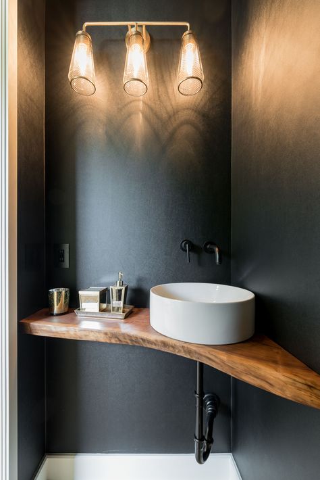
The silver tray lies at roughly 1.127 metres from the camera.
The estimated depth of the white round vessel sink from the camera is 0.844 metres.
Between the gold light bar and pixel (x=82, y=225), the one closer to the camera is the gold light bar.
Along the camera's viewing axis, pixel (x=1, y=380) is 1.015 metres out.
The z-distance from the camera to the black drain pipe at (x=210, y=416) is 1.116 metres.
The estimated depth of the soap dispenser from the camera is 1.146 metres.
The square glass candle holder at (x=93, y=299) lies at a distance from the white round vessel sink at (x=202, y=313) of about 0.515 metres.
